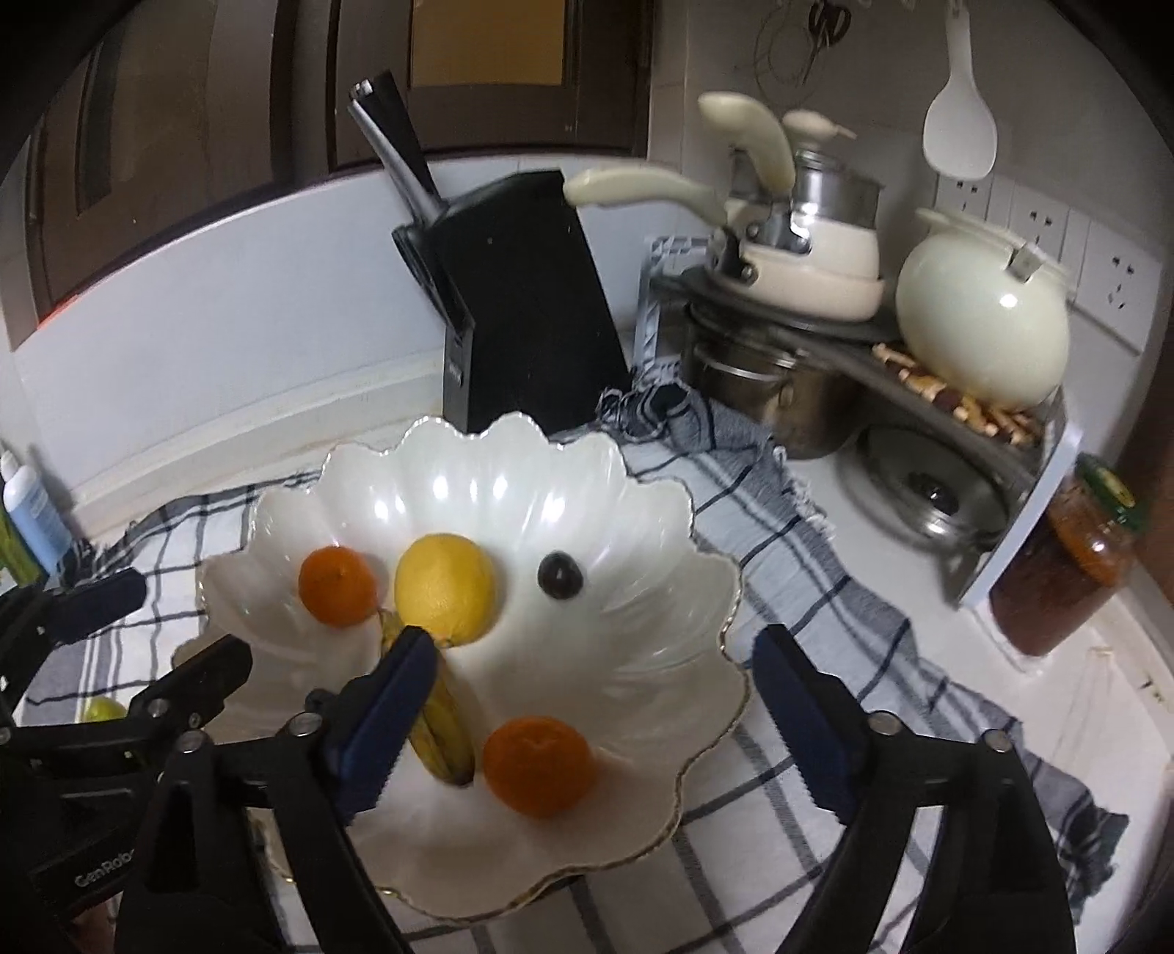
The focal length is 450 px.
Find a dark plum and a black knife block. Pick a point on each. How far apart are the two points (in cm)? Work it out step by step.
Dark plum: at (560, 575), depth ≈ 26.0 cm
Black knife block: at (519, 307), depth ≈ 31.1 cm
Difference in the image plane ≈ 19.1 cm
Depth difference = 31.1 − 26.0 = 5.1 cm
Straight-line distance = √(difference in the image plane² + depth difference²) = √(19.1² + 5.1²) = 19.8 cm
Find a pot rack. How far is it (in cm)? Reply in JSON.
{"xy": [843, 354], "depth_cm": 28.4}
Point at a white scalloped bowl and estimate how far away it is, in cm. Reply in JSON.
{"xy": [469, 471], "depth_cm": 29.6}
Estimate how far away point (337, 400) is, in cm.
38.4
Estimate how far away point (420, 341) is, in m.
0.41
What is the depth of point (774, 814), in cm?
17.2
